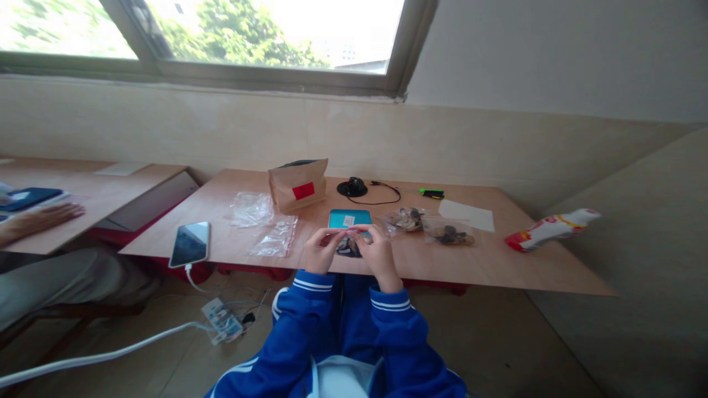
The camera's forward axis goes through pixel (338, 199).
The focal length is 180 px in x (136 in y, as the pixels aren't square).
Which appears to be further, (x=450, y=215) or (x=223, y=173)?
(x=223, y=173)

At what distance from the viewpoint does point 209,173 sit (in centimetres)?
83.1

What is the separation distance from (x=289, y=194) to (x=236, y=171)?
430mm

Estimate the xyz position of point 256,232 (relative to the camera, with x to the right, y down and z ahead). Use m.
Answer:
(-0.240, 0.127, 0.517)

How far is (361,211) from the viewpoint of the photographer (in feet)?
1.890

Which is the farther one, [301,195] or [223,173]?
[223,173]

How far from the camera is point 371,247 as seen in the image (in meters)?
0.314

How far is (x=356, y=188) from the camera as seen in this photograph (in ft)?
2.303

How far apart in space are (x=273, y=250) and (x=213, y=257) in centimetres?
14.9

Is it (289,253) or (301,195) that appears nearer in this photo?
(289,253)

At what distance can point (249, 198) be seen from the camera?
0.623 m

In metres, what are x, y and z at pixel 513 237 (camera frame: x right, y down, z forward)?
(0.510, 0.146, 0.513)

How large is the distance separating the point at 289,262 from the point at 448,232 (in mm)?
459

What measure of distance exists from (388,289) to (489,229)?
1.638 ft

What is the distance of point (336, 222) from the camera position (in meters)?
0.535

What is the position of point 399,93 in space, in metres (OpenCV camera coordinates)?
(0.181, -0.421, 0.522)

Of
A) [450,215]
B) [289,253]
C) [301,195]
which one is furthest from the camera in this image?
[450,215]

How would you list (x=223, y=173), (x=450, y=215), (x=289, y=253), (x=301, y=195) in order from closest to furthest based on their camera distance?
1. (x=289, y=253)
2. (x=301, y=195)
3. (x=450, y=215)
4. (x=223, y=173)

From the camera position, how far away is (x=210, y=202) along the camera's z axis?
0.617 metres

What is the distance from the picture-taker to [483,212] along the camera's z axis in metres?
0.631

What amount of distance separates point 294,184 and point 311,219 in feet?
0.557

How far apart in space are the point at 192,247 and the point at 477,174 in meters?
1.018

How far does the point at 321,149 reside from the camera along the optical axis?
0.682m
